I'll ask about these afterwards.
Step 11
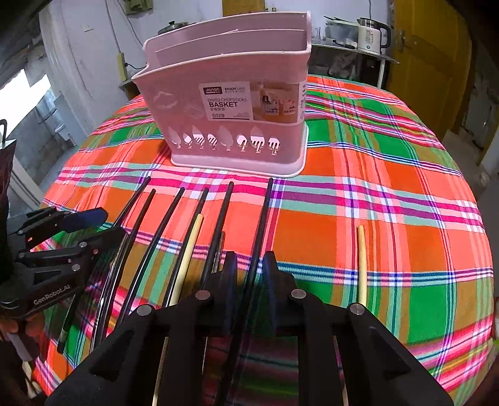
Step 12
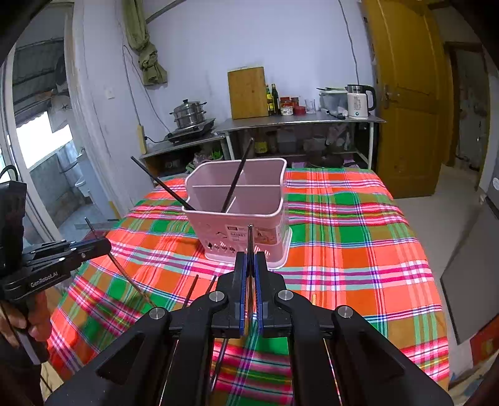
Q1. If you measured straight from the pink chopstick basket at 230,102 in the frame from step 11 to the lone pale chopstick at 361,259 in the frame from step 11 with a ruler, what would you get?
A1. About 14.4 centimetres

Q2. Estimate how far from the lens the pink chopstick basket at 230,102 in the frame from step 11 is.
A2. About 12.3 centimetres

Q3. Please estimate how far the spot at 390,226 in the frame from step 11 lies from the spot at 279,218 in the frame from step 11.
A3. About 9.4 centimetres

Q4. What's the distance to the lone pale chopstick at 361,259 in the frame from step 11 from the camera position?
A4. About 11.3 centimetres

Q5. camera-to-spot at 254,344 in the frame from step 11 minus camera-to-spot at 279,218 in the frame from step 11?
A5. About -4.8 centimetres

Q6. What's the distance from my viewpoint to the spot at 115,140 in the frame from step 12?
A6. About 108.0 centimetres

